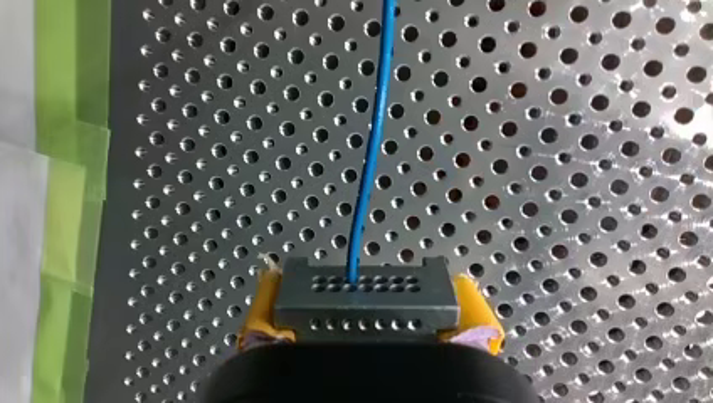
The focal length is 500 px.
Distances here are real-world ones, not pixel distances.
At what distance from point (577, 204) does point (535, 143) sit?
0.129 ft

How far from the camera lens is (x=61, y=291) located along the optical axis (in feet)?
1.132

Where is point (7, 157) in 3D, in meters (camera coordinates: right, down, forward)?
(-0.229, -0.038, 0.331)

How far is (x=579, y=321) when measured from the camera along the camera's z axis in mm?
286

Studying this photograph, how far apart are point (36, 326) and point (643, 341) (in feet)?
1.282

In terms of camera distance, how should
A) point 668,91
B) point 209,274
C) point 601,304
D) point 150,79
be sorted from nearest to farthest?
point 668,91
point 601,304
point 150,79
point 209,274

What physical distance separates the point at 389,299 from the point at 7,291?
358 millimetres

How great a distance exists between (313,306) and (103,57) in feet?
0.875

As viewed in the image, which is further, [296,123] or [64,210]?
[64,210]

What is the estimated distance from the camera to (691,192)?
257 mm

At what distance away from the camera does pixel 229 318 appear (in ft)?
1.064

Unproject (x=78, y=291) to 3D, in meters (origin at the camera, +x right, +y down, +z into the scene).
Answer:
(-0.189, 0.051, 0.342)

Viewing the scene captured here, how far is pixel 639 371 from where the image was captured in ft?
0.937

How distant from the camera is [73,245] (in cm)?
33.5

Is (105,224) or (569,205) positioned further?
(105,224)

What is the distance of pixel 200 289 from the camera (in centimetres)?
32.3

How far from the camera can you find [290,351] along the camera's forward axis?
81mm
